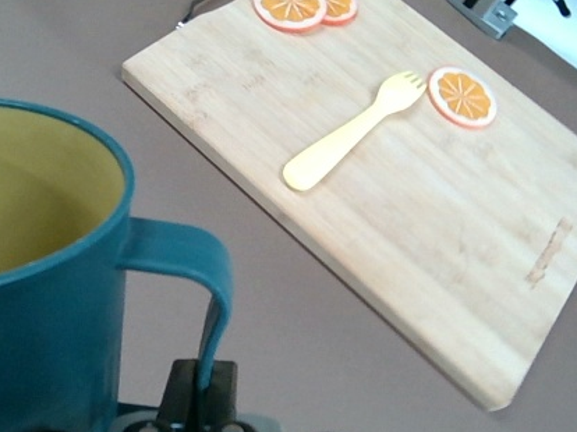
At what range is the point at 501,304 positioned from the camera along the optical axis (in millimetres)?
364

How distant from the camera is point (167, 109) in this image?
0.360 m

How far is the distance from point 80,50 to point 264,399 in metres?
0.271

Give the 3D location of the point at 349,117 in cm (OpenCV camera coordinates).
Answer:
(4.3, -7.2, 39.8)

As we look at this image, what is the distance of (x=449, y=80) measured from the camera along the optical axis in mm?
441

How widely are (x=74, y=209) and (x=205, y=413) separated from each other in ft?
0.204

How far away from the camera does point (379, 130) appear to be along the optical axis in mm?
400

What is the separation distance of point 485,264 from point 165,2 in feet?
1.015

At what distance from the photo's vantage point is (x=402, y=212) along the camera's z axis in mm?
374

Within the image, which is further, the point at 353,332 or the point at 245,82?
the point at 245,82

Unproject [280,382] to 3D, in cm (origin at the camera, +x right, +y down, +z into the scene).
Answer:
(-0.5, 9.7, 31.5)

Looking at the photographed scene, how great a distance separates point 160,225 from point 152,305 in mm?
202

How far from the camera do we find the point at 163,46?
37.9 centimetres

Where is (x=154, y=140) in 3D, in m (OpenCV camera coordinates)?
(-0.092, -0.052, 0.361)

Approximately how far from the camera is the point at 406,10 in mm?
472

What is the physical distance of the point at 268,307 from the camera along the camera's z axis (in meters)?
0.333

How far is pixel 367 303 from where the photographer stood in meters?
0.354

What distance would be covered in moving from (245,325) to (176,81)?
0.173 meters

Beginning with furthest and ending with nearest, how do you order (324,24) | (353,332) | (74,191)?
(324,24), (353,332), (74,191)

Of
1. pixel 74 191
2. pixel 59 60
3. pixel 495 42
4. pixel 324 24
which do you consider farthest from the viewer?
pixel 495 42

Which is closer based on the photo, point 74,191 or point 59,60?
point 74,191

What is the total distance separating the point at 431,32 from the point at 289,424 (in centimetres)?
33.9
